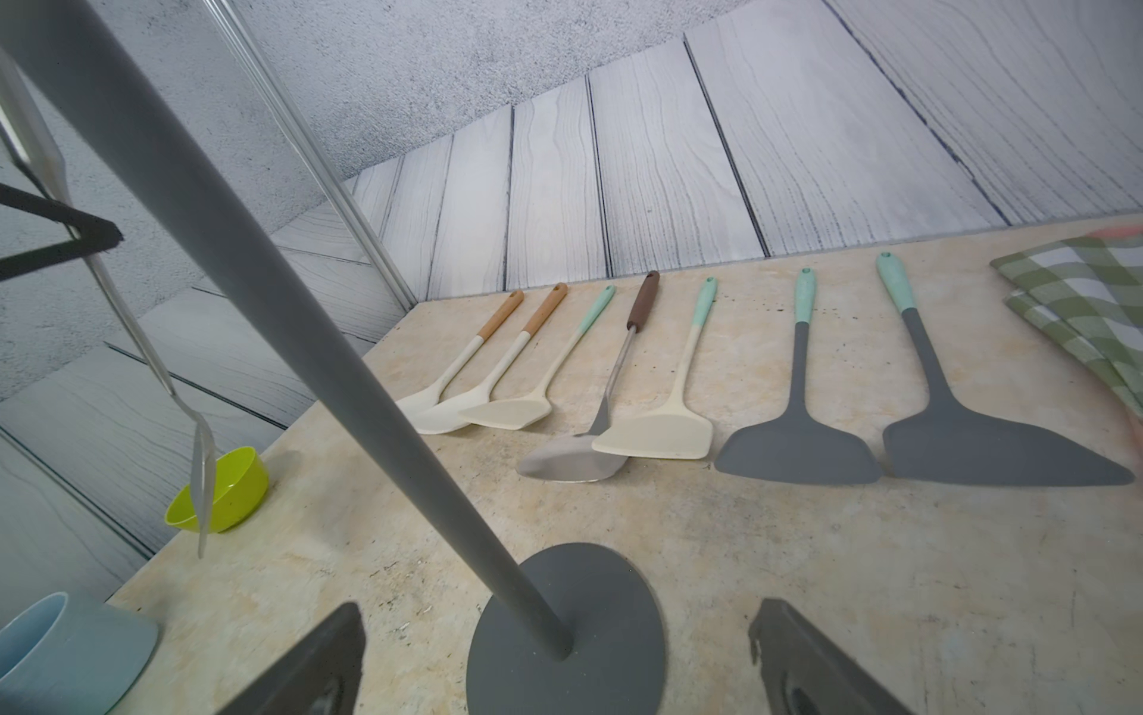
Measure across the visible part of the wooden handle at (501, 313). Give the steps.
Physical size ≈ 10.2 cm
Edges: (480, 337), (522, 291)
Size in pixels = √((522 - 480)² + (337 - 291)²) = 62 px
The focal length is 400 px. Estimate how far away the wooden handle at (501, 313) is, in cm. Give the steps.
Depth = focal length · physical size / size in pixels = 400 · 10.2 / 62 = 65.8 cm
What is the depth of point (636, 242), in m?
0.587
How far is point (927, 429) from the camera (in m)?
0.265
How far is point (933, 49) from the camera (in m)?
0.362
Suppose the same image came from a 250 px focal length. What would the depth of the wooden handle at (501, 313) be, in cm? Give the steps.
Depth = focal length · physical size / size in pixels = 250 · 10.2 / 62 = 41.1 cm
